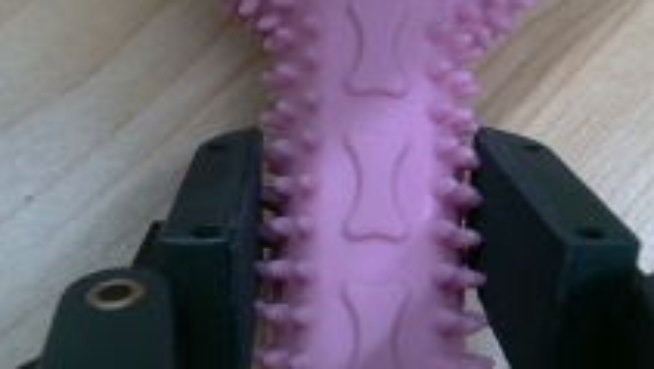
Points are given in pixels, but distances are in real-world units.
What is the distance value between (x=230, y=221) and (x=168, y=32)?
0.208 feet

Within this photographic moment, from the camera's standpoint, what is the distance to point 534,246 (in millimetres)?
80

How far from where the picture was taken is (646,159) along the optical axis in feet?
0.423

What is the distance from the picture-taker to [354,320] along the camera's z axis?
3.25 inches

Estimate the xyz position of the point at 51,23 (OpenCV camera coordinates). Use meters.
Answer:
(-0.053, -0.031, 0.124)

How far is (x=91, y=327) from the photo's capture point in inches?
2.53

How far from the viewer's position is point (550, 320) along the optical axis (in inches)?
3.06

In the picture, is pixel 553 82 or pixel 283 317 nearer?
pixel 283 317

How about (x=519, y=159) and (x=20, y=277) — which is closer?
(x=519, y=159)

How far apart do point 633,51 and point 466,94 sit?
0.058 meters

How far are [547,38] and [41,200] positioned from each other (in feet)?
0.329

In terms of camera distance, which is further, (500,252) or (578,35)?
(578,35)

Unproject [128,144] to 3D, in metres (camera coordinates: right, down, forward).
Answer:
(-0.036, -0.007, 0.121)

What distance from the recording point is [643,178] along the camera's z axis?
0.128 meters

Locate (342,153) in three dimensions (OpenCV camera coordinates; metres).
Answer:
(0.002, -0.004, 0.089)

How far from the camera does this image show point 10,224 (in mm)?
115

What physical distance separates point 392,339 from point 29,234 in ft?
0.227

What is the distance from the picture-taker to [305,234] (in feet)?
0.280

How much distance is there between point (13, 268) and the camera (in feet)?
0.374

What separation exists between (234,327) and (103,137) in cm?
6.0

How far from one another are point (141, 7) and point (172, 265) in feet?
0.234
